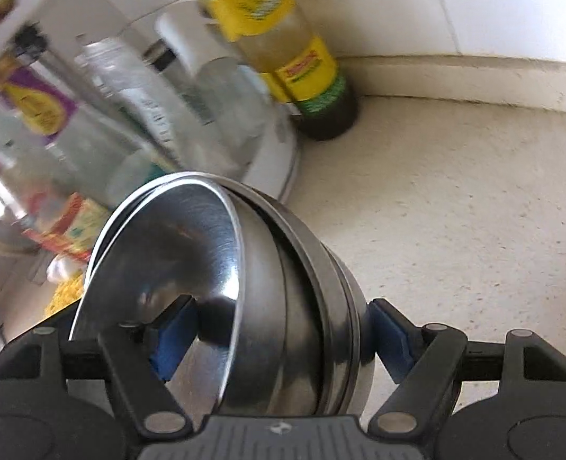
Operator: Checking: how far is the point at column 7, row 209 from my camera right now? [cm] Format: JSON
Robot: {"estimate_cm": 30.5}
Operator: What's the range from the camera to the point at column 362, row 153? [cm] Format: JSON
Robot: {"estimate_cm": 35.5}
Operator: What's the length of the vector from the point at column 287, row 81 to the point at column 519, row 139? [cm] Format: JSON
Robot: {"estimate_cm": 20.1}
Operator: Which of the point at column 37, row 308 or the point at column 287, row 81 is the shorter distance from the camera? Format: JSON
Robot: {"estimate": "point at column 287, row 81"}
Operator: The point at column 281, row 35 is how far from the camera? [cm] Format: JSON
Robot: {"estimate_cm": 28.7}
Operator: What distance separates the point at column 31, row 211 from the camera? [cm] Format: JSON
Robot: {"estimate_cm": 27.9}
